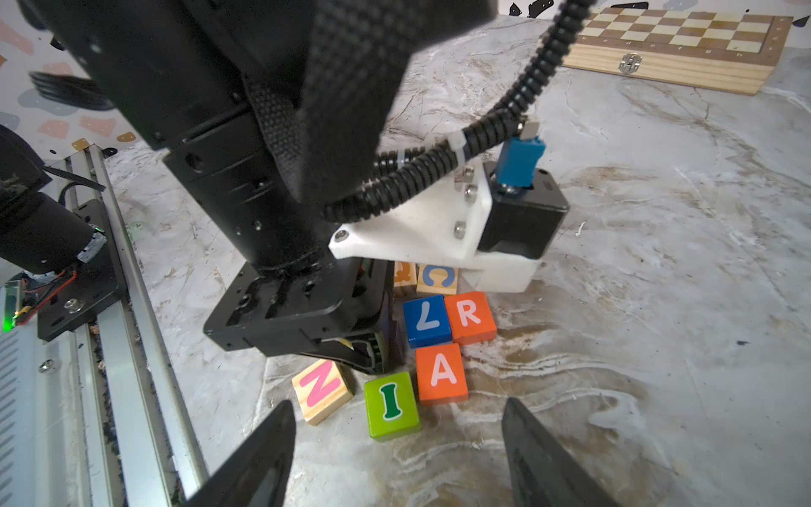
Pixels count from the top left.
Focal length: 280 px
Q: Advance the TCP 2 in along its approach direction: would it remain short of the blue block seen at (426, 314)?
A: yes
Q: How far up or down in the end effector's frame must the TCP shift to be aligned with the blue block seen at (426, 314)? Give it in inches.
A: down: 1.5 in
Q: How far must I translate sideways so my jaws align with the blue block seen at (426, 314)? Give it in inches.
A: right: 0.7 in
